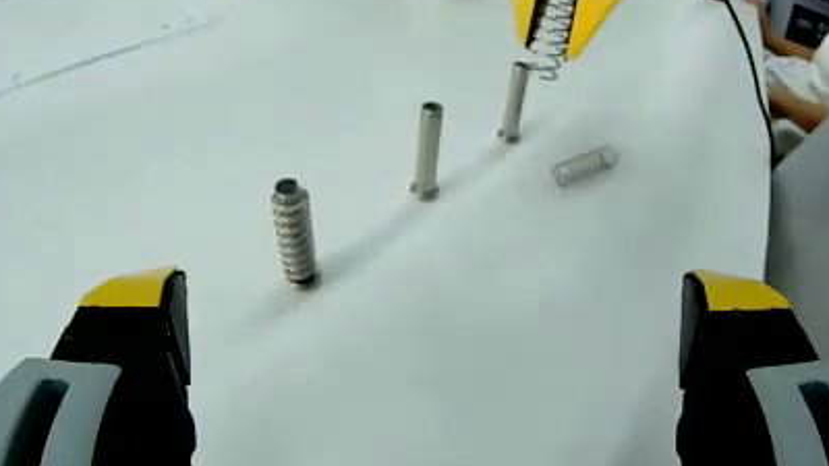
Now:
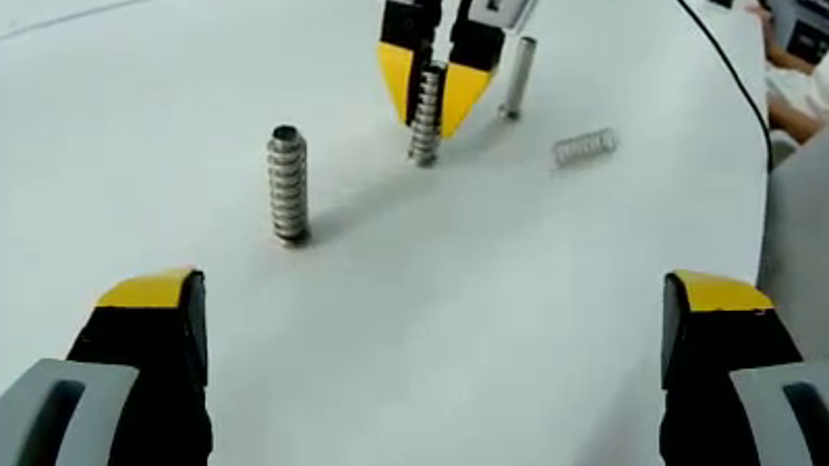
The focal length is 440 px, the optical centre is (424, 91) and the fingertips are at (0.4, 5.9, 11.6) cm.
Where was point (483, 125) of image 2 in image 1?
[485, 152]
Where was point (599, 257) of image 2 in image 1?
[605, 274]
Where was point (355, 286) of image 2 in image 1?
[366, 323]
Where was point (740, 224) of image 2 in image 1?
[744, 226]
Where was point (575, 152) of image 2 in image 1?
[575, 171]
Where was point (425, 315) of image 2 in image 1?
[436, 345]
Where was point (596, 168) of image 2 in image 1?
[597, 185]
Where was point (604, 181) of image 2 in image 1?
[606, 196]
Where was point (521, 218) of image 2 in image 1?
[525, 243]
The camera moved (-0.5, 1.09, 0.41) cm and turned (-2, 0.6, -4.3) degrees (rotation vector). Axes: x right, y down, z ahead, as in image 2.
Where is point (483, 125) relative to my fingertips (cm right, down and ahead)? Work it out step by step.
Same point in image 1: (485, 152)
Lens distortion: too large to triangulate
Estimated depth: about 29.1 cm
Right of the camera = (x - centre x) * depth / focal length = (483 - 424) * 29.1 / 440 = 3.9 cm
Down from the camera = (y - centre y) * depth / focal length = (125 - 91) * 29.1 / 440 = 2.2 cm
Offset = (right, down, depth) - fingertips = (3.9, 2.2, 29.1) - (0.4, 5.9, 11.6) = (3.5, -3.7, 17.5) cm
Between the fingers? no
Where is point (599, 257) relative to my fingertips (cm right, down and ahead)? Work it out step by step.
Same point in image 1: (605, 274)
Lens distortion: too large to triangulate
Estimated depth: about 19.7 cm
Right of the camera: about 8.8 cm
Down from the camera: about 8.4 cm
Offset = (right, down, depth) - fingertips = (8.8, 8.4, 19.7) - (0.4, 5.9, 11.6) = (8.4, 2.5, 8.1) cm
Between the fingers? no
